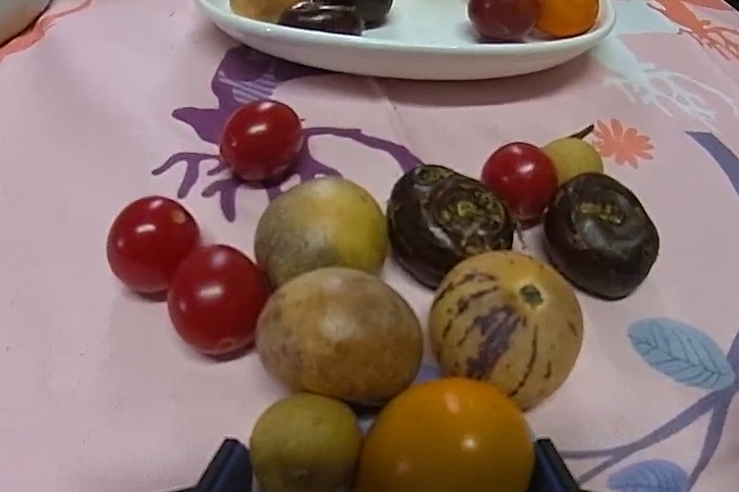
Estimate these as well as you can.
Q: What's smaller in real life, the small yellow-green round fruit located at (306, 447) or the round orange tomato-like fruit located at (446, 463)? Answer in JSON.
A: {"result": "small yellow-green round fruit"}
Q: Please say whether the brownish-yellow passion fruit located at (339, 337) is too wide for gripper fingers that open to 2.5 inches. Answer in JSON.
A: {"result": false}
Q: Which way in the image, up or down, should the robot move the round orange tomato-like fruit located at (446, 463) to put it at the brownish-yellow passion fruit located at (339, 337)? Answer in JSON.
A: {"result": "up"}
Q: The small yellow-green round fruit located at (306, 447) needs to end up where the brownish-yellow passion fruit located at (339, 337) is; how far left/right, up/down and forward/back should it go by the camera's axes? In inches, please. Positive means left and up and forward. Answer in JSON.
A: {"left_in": -0.3, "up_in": 1.0, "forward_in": 0.2}
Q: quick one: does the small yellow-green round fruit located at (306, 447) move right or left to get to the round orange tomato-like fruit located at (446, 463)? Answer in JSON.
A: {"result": "right"}
